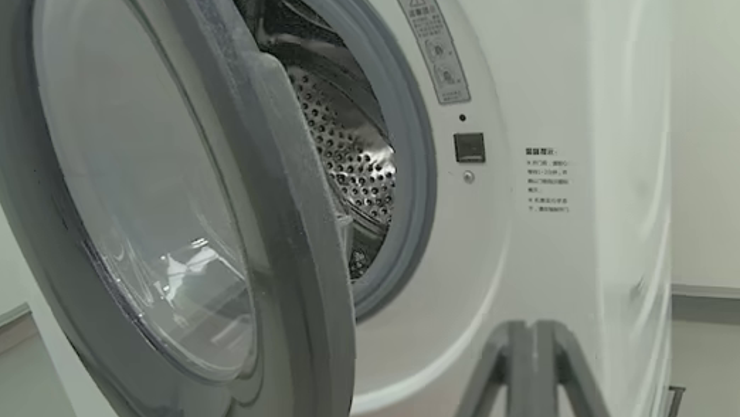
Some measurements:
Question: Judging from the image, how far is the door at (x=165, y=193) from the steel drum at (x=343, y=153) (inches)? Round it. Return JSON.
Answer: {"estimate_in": 7}

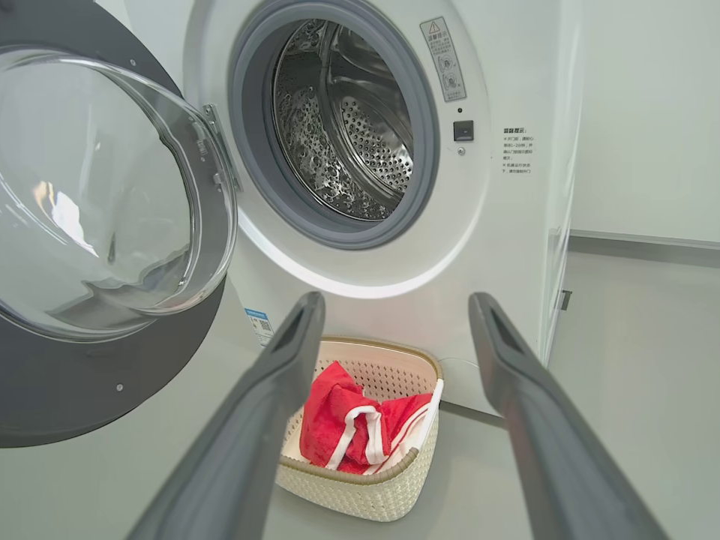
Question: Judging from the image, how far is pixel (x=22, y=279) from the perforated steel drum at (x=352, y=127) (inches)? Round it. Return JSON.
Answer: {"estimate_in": 16}

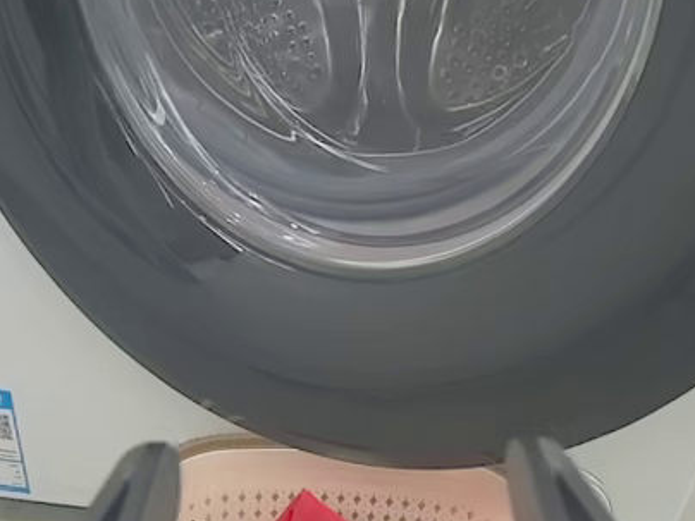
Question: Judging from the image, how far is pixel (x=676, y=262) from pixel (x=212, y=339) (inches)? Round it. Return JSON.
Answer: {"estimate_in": 9}

